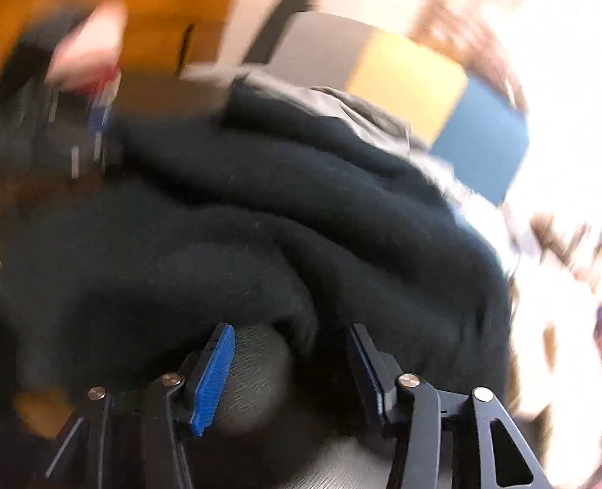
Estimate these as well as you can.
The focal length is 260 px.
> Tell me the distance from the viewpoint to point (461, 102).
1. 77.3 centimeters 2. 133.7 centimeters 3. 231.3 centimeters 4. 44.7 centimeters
1
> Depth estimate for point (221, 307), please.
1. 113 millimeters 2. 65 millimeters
1
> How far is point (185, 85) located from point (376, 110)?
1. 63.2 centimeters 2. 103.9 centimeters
1
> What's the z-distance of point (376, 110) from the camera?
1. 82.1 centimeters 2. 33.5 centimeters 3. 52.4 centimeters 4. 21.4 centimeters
1
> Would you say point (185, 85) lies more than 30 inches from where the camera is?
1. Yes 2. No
2
